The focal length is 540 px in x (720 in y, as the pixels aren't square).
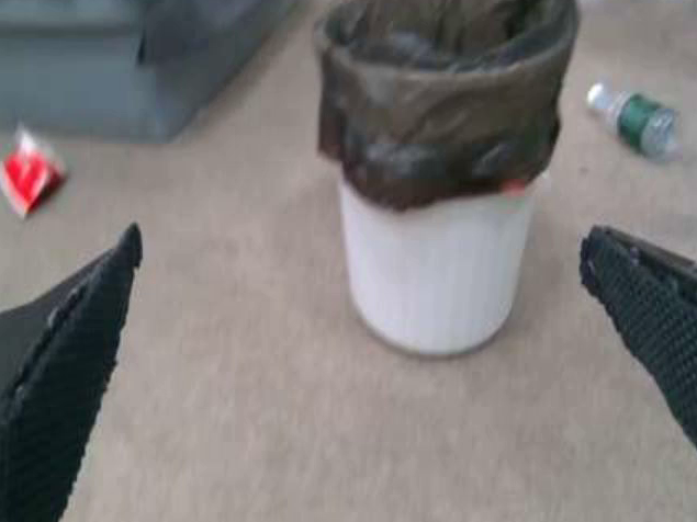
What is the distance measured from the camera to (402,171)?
0.493 m

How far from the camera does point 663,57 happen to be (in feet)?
3.863

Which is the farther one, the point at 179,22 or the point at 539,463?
the point at 179,22

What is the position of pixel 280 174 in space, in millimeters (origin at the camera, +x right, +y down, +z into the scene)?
(-115, -107, 894)

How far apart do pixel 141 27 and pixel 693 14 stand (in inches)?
51.15

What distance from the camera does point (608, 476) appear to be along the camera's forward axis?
0.507 metres

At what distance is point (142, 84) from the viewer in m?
0.988

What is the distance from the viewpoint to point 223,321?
2.155ft

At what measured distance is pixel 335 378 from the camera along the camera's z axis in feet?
1.942

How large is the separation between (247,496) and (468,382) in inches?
9.60

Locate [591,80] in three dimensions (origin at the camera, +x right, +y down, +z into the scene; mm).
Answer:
(484, -271, 1102)

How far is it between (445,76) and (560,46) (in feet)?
0.354

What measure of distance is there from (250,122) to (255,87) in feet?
0.463

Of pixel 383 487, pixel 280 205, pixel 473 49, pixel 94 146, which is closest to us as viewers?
pixel 383 487

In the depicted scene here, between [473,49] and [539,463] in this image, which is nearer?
[539,463]

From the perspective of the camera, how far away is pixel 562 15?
0.511 metres

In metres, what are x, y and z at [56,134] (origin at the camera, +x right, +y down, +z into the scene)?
(-0.592, -0.191, 1.044)

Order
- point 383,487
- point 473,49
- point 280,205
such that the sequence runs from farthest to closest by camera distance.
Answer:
point 280,205 → point 473,49 → point 383,487

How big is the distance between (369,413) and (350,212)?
165 millimetres

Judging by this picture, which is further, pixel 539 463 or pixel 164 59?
pixel 164 59

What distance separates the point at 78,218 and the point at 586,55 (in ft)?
3.459

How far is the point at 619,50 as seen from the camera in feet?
3.959

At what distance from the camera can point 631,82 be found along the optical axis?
3.589ft
